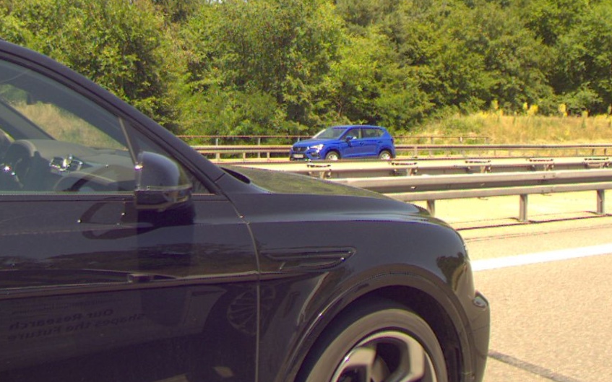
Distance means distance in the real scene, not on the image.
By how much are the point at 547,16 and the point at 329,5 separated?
82.0ft

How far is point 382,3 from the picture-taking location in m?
66.3

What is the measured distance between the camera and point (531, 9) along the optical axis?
7830 cm

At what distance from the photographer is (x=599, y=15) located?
71747mm

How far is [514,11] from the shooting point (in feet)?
236

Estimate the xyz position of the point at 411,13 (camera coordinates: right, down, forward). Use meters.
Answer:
(9.63, -16.03, 67.81)

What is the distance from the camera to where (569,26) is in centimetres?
7436

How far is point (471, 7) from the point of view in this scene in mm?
68944

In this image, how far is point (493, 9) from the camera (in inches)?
2668

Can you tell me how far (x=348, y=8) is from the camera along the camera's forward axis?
2650 inches

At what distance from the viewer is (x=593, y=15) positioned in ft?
237

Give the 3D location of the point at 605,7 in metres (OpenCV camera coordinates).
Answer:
(28.57, -17.35, 73.51)

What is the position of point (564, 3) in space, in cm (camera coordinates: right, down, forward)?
(2608, -1872, 7710)
